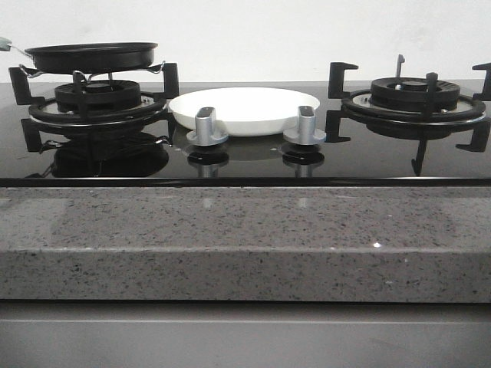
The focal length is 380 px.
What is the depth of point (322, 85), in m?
0.781
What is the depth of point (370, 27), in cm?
74.5
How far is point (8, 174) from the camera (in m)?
0.878
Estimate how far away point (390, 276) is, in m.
0.238
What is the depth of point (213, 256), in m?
0.235
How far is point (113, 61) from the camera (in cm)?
45.4
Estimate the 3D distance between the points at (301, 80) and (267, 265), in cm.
61.3
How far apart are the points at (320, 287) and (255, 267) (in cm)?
4.5
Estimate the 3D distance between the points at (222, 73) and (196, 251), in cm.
61.2
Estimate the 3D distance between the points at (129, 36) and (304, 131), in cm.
56.6
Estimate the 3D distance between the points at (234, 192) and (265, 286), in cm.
9.2
